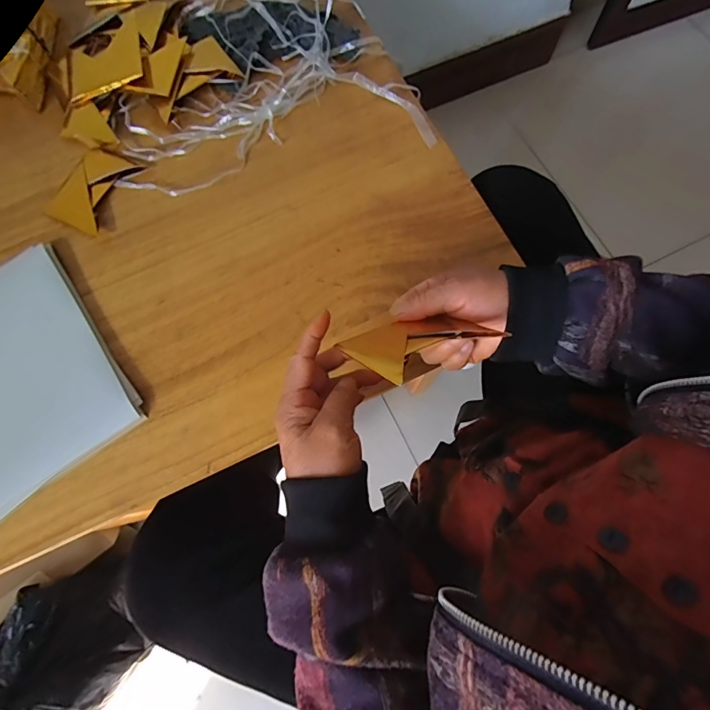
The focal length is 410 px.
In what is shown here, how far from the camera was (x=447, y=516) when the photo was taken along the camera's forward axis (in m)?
0.328

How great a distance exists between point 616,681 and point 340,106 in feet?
1.694

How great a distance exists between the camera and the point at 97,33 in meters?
0.466

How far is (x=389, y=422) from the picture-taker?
0.821 metres

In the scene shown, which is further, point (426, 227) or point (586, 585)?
point (426, 227)

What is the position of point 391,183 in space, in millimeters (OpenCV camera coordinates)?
(38, -181, 436)

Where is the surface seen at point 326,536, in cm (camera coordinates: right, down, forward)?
(-1.7, 10.8, 24.9)

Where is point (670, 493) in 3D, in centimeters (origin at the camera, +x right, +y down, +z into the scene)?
(15.1, 6.6, 20.2)

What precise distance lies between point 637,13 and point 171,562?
1514 millimetres

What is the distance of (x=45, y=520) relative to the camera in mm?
357

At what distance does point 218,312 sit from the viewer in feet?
1.330

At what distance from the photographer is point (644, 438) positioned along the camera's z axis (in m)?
0.232

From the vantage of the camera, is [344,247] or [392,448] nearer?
[344,247]

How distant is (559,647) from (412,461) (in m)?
0.622

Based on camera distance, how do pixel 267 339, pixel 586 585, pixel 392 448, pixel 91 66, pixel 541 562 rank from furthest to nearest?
pixel 392 448 → pixel 91 66 → pixel 267 339 → pixel 541 562 → pixel 586 585

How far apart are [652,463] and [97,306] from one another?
0.462 metres

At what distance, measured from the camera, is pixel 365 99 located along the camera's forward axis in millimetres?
462

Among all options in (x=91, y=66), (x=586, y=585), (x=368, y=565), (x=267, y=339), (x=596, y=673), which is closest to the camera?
(x=596, y=673)

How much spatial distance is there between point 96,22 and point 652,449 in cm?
67.7

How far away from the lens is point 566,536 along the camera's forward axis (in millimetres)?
229

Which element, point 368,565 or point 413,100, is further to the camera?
point 413,100

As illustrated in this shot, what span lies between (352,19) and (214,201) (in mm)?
290

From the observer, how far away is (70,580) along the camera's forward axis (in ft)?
2.214
